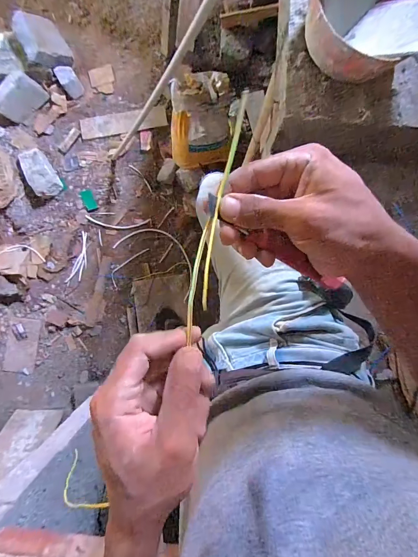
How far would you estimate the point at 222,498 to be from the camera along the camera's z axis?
280mm

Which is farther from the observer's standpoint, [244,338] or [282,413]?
[244,338]

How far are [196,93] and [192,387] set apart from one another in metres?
1.021

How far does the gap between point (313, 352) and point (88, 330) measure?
1.228 m

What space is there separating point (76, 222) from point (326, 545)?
1.437 meters

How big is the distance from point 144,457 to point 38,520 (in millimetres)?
809

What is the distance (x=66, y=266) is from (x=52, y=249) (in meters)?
0.093

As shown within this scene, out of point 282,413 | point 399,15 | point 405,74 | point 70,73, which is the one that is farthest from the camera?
point 70,73

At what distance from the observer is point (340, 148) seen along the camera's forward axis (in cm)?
50.3

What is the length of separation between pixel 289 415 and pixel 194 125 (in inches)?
42.22

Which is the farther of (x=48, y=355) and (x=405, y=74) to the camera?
(x=48, y=355)

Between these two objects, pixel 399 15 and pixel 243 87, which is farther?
pixel 243 87

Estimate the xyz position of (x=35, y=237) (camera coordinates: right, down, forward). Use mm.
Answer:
(-792, -189, 1376)

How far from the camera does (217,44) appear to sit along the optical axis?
1296mm

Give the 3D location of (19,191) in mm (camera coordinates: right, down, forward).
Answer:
(-858, -392, 1361)

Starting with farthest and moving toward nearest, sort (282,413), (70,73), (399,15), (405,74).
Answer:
1. (70,73)
2. (405,74)
3. (399,15)
4. (282,413)

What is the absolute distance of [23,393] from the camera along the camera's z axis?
1381mm

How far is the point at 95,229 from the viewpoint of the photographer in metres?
1.383

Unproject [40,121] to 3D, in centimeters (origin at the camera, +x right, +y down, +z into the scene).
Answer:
(-75.2, -70.1, 134.4)

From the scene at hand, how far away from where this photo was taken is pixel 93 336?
4.596ft

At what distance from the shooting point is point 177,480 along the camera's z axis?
19.8 cm

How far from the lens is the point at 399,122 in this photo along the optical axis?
1.593 ft

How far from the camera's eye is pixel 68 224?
1381 mm
